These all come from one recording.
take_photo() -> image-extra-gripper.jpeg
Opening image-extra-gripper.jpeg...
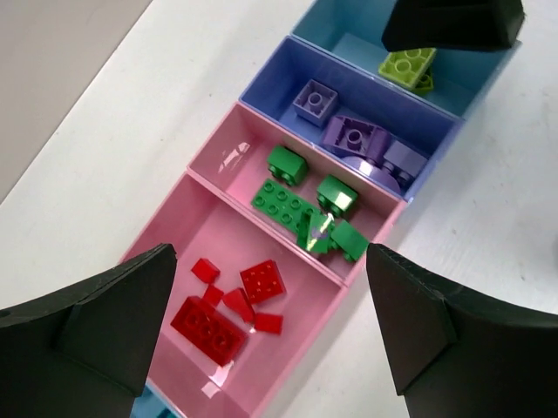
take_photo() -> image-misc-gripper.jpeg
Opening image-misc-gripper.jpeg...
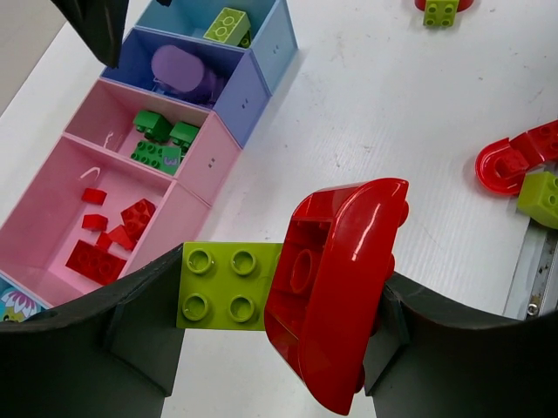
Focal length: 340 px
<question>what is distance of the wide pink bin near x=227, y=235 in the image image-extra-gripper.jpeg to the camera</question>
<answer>343 mm</answer>
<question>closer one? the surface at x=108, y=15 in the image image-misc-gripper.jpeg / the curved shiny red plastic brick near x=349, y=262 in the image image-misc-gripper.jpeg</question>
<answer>the curved shiny red plastic brick near x=349, y=262 in the image image-misc-gripper.jpeg</answer>
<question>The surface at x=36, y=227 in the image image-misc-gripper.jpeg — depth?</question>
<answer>370 mm</answer>
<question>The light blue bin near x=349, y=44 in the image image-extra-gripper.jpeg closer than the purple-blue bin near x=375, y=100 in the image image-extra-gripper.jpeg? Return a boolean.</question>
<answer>false</answer>
